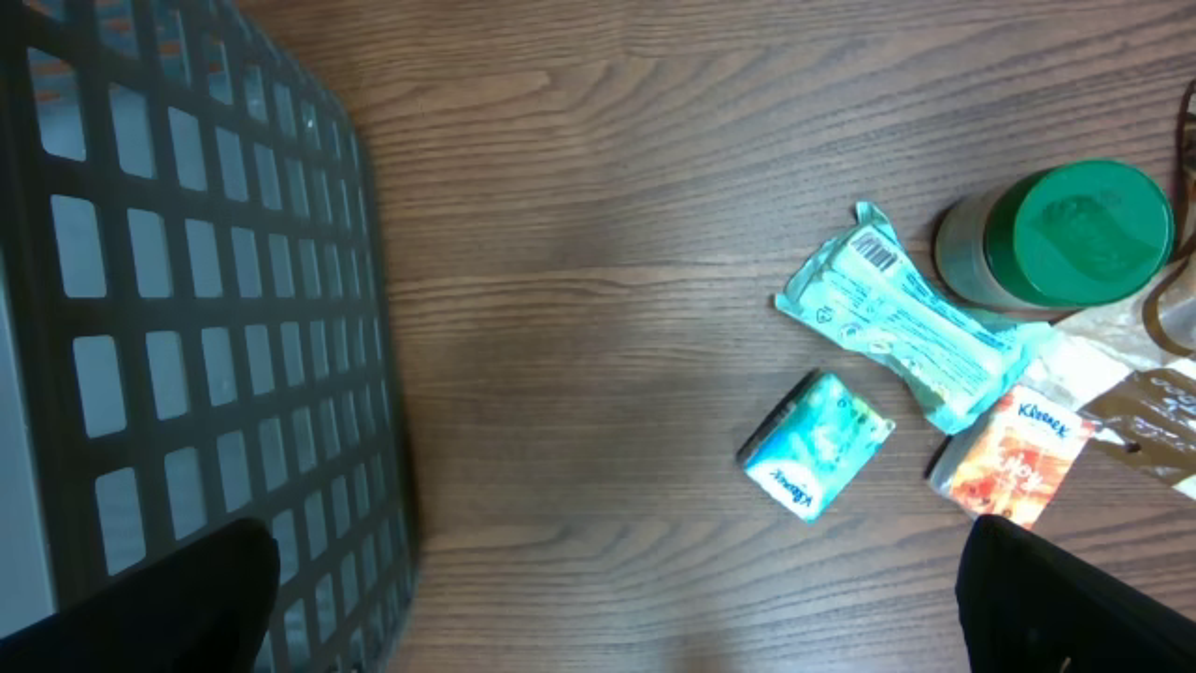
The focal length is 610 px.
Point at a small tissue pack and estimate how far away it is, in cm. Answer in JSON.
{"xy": [819, 443], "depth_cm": 34.0}
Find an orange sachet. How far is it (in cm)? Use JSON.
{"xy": [1011, 449], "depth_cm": 32.7}
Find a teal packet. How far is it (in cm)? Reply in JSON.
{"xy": [905, 328], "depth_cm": 32.6}
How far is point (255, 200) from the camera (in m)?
0.232
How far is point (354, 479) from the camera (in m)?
0.292
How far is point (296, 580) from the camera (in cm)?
9.0
